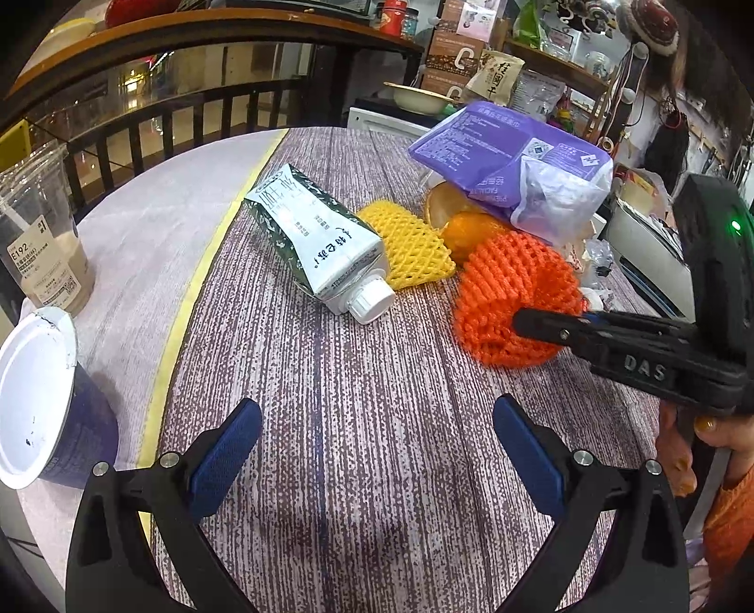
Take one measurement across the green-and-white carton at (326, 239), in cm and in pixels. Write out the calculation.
True span ≈ 4.9 cm
Endpoints: (295, 280), (349, 211)
Span in the image = sqrt((349 - 295)^2 + (280 - 211)^2) = 88 px
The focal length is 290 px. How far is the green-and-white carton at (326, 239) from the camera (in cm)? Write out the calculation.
Distance from the camera = focal length * true span / span in the image = 290 * 4.9 / 88 = 16.1 cm
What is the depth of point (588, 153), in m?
0.137
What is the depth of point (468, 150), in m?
0.205
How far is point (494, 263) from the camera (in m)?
0.169
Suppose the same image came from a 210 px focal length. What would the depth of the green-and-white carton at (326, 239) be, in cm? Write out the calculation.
Distance from the camera = focal length * true span / span in the image = 210 * 4.9 / 88 = 11.7 cm
